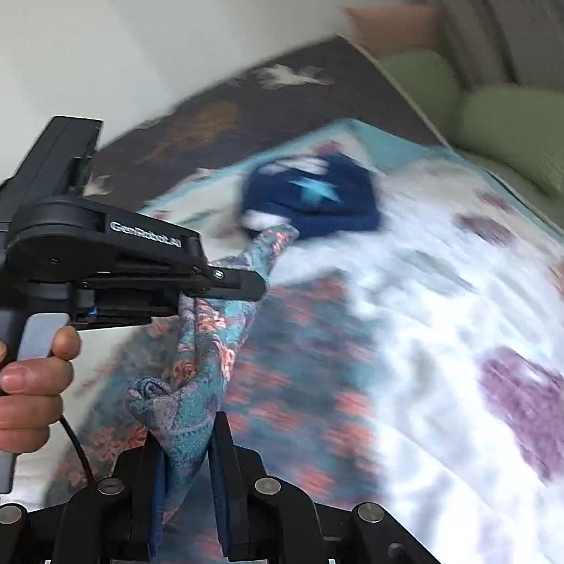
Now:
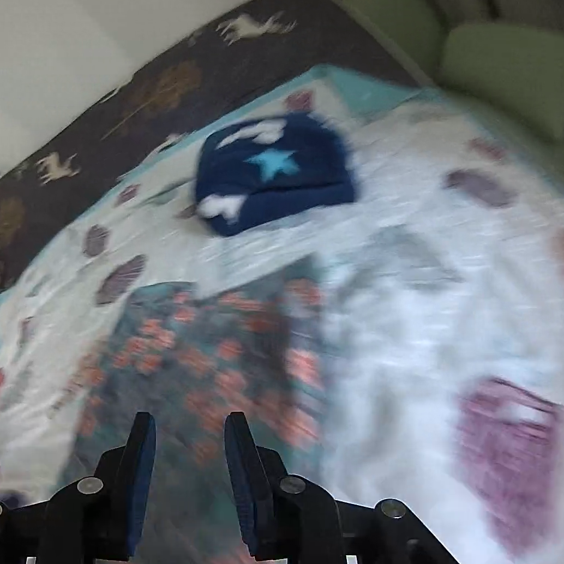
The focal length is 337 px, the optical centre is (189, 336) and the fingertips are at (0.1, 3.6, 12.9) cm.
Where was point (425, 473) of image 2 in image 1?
[461, 410]
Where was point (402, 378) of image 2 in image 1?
[434, 348]
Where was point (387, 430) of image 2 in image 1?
[427, 381]
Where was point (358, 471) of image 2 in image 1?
[408, 408]
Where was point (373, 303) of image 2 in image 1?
[404, 299]
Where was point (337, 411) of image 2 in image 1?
[384, 368]
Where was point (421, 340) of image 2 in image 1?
[446, 325]
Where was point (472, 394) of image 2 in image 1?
[490, 361]
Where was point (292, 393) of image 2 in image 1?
[342, 356]
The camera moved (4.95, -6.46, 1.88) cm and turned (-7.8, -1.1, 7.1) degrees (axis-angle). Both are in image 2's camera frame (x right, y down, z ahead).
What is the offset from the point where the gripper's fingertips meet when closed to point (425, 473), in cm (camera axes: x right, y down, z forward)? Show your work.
In image 1: (461, 410)
Lens distortion: too large to triangulate
Depth ≈ 12.8 cm
Right of the camera ≈ 11.8 cm
Down from the camera ≈ 6.9 cm
Offset = (right, down, depth) - fingertips = (11.8, 6.9, 12.8) - (0.1, 3.6, 12.9) = (11.7, 3.3, -0.1) cm
If I closed now, would that point be between the fingertips? no
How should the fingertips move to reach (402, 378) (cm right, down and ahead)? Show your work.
In image 1: (434, 348)
Lens distortion: too large to triangulate
Depth ≈ 17.0 cm
Right of the camera ≈ 12.6 cm
Down from the camera ≈ 2.5 cm
Offset = (right, down, depth) - fingertips = (12.6, 2.5, 17.0) - (0.1, 3.6, 12.9) = (12.5, -1.1, 4.1) cm
If I closed now, would that point be between the fingertips? no
